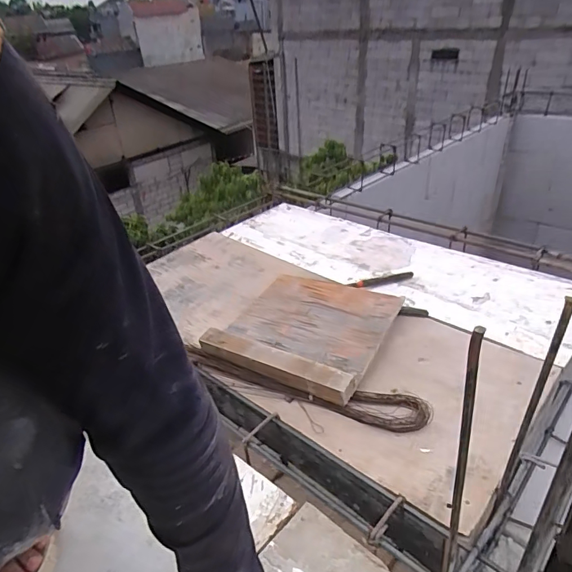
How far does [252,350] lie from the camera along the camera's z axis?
2.407 feet

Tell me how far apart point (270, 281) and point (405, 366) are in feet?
1.191

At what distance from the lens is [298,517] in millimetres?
539

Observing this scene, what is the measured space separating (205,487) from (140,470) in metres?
0.051

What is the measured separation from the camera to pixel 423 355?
29.90 inches

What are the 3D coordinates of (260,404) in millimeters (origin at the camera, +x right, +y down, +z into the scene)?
(-40, 182, 692)

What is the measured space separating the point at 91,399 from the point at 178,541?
0.167m

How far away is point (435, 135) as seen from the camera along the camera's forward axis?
80.09 inches

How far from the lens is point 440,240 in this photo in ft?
3.566

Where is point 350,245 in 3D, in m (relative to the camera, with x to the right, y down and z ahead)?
(0.163, -0.102, 1.130)

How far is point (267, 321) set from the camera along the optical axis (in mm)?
844

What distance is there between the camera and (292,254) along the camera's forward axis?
1109mm

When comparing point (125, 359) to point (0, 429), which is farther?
point (125, 359)

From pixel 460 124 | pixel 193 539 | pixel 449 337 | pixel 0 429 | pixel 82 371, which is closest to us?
pixel 0 429

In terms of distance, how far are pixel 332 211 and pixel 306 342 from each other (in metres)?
0.628

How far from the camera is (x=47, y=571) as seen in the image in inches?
19.47

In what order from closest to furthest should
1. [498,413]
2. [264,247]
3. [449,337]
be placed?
1. [498,413]
2. [449,337]
3. [264,247]

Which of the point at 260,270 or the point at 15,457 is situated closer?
the point at 15,457

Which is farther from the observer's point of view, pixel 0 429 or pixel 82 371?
pixel 82 371

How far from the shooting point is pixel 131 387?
0.284m

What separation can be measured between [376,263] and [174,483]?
31.03 inches

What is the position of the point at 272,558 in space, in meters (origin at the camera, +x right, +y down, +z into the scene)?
(-0.015, 0.306, 0.503)

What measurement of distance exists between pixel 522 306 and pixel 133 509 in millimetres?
736
